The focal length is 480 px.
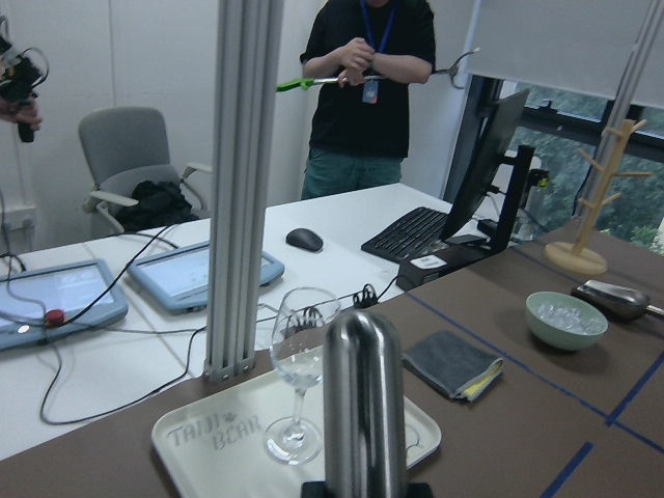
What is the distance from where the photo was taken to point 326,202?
4.609ft

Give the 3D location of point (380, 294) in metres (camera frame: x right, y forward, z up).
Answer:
(0.100, 1.005, -0.088)

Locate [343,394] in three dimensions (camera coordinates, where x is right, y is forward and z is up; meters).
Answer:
(0.003, 0.128, -0.038)

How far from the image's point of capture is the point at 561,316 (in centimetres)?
81.9

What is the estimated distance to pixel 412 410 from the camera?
60.6cm

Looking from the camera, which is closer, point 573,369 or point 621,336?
point 573,369

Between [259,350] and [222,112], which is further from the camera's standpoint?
[259,350]

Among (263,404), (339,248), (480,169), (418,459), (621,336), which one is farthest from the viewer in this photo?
(339,248)

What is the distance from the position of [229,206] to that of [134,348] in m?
0.382

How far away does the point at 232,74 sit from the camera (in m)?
0.462

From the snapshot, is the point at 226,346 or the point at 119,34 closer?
the point at 226,346

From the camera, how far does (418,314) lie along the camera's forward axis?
0.806 metres

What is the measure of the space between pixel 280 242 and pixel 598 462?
0.783m

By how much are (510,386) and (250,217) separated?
43.0 cm

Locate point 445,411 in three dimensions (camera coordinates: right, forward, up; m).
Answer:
(0.145, 0.618, -0.204)

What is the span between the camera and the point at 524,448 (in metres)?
0.581

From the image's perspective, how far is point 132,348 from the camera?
0.779 meters

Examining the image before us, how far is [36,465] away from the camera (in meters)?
0.481

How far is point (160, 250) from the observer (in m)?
1.045

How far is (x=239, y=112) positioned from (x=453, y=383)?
1.468 feet

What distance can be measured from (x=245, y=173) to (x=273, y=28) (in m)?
0.148

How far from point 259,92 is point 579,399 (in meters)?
0.584

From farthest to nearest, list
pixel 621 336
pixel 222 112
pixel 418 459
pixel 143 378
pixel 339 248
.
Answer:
pixel 339 248 → pixel 621 336 → pixel 143 378 → pixel 418 459 → pixel 222 112
